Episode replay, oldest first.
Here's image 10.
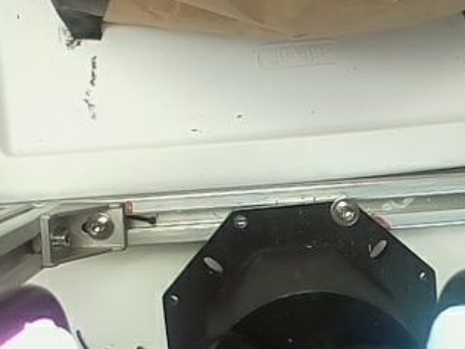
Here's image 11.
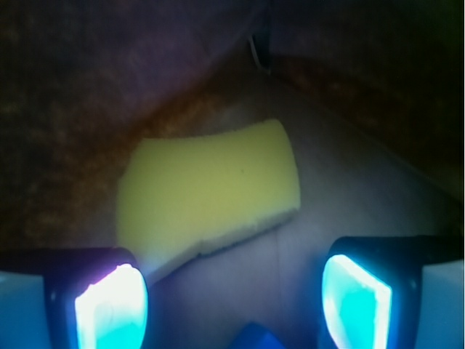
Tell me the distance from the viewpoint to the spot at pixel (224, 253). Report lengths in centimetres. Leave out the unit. 9.8
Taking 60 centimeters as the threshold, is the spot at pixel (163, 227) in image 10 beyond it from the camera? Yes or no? no
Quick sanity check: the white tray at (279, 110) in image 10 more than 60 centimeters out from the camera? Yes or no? no
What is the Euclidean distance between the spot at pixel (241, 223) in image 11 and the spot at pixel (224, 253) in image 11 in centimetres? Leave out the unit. 1.4
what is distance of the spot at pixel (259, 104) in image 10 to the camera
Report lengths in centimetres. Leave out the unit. 25.8
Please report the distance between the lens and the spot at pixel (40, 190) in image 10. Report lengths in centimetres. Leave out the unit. 27.4
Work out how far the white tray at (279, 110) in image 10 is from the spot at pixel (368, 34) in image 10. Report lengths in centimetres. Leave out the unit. 6.2
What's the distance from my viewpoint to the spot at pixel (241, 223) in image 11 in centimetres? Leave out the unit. 9.7
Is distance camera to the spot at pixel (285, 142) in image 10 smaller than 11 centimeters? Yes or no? no
